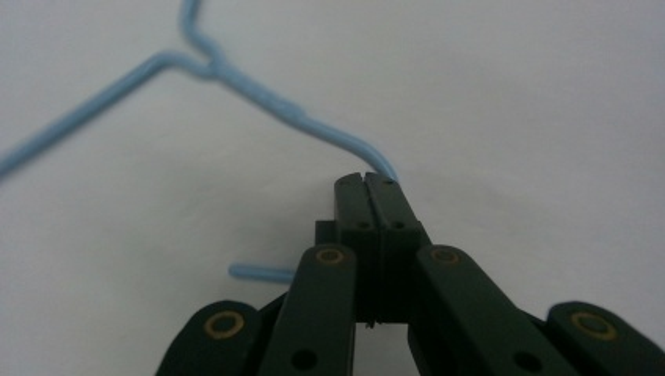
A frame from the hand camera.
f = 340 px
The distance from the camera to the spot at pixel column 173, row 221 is 4.6 in.
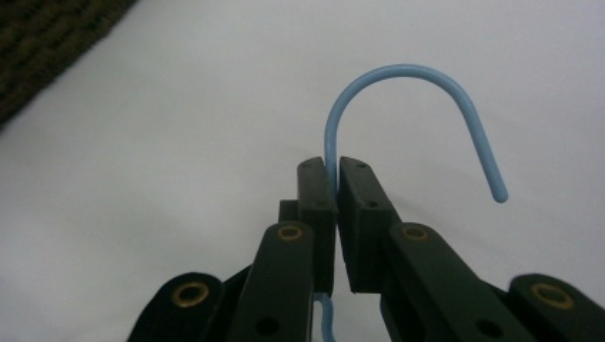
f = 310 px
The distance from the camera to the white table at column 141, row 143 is 7.8 in.
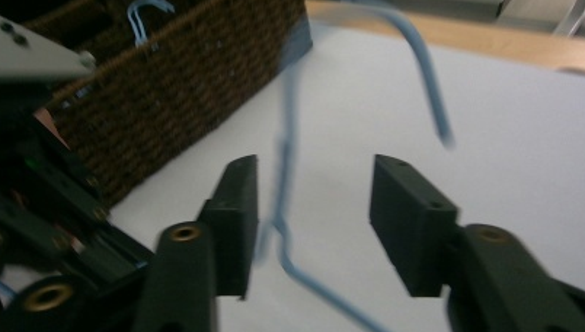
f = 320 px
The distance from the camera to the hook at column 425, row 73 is 13.8 in.
